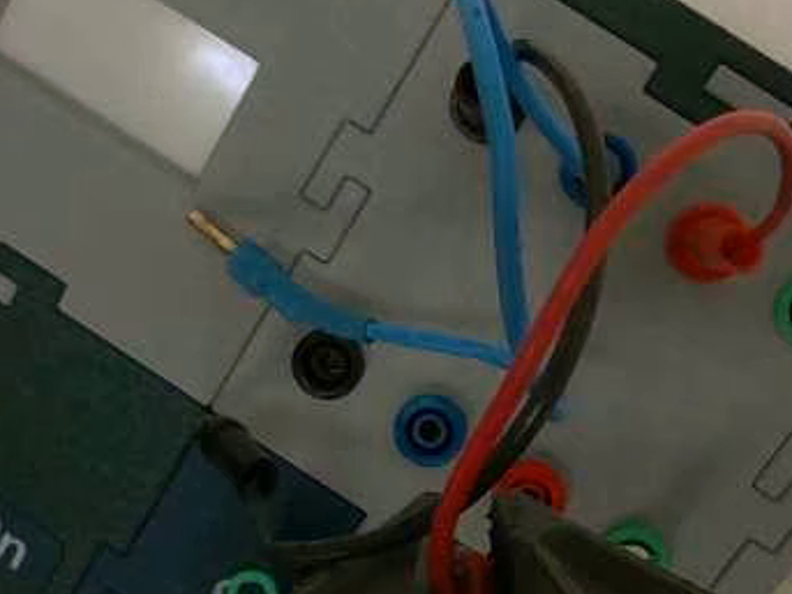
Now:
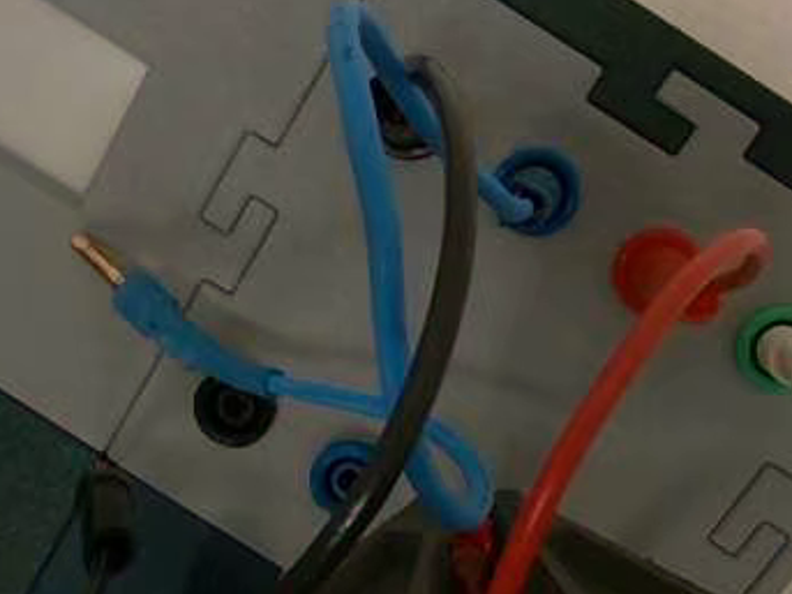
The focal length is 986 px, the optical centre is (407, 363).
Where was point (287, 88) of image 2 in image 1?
[380, 82]
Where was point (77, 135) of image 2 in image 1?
[194, 124]
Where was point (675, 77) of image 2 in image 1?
[721, 71]
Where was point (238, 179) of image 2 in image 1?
[336, 161]
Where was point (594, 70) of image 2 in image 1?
[650, 65]
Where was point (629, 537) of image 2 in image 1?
[680, 483]
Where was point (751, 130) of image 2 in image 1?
[789, 116]
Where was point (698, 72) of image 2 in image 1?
[742, 67]
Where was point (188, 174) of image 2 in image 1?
[291, 158]
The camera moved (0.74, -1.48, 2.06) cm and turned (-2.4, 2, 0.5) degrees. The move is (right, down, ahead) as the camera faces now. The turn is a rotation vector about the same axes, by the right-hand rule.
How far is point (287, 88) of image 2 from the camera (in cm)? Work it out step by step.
Same point in image 1: (380, 82)
Lens distortion: small
With the camera's turn undone = (380, 82) rotated by (2.4, -2, -0.5) degrees = (342, 37)
Shift in x = 342 - 287 = 55 px
Pixels from centre = 342 - 407 = -65 px
Depth = (focal length × move right - pixels from centre × move ahead) / shift = (986 × 0.74 - (-65) × 2.06) / 55 = (729.64 - (-133.9)) / 55 = 863.54 / 55 = 15.7 cm
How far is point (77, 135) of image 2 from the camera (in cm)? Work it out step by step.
Same point in image 1: (194, 124)
Lens distortion: small
With the camera's turn undone = (194, 124) rotated by (2.4, -2, -0.5) degrees = (153, 80)
Shift in x = 153 - 77 = 76 px
Pixels from centre = 153 - 407 = -254 px
Depth = (focal length × move right - pixels from centre × move ahead) / shift = (986 × 0.74 - (-254) × 2.06) / 76 = (729.64 - (-523.24)) / 76 = 1252.88 / 76 = 16.5 cm
